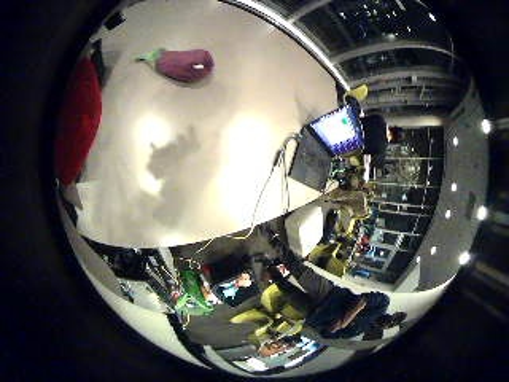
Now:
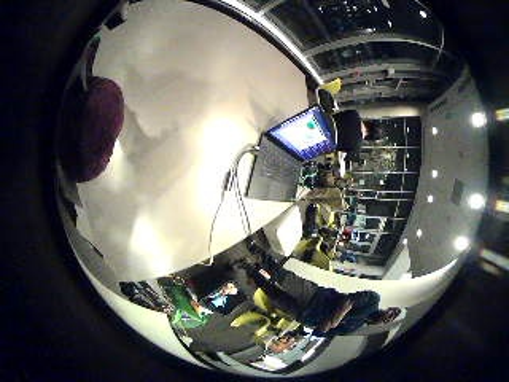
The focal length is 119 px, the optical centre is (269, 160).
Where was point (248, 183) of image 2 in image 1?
[291, 165]
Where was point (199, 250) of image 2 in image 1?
[246, 214]
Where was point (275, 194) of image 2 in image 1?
[310, 181]
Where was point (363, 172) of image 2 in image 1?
[386, 183]
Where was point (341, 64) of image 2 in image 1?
[366, 70]
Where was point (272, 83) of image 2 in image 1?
[310, 86]
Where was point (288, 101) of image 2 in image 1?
[322, 102]
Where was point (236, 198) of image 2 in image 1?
[282, 174]
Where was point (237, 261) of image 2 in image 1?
[256, 254]
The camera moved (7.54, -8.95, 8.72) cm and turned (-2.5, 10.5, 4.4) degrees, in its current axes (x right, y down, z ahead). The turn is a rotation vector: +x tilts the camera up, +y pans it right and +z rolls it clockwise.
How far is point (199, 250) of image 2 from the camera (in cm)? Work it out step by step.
Match in image 1: (246, 214)
Lens distortion: too large to triangulate
Depth by eye ≈ 26.9 cm
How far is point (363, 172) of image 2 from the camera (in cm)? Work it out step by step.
Match in image 1: (386, 183)
Lens distortion: too large to triangulate
Depth by eye ≈ 490.1 cm
